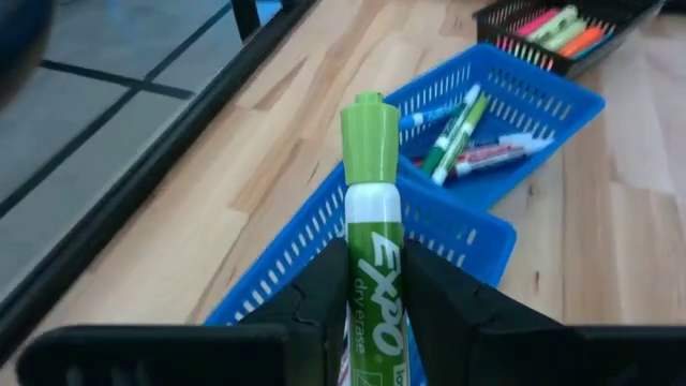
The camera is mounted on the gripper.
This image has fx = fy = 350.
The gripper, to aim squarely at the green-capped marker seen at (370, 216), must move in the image up.
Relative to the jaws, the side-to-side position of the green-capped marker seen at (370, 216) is 0.3 cm to the left.
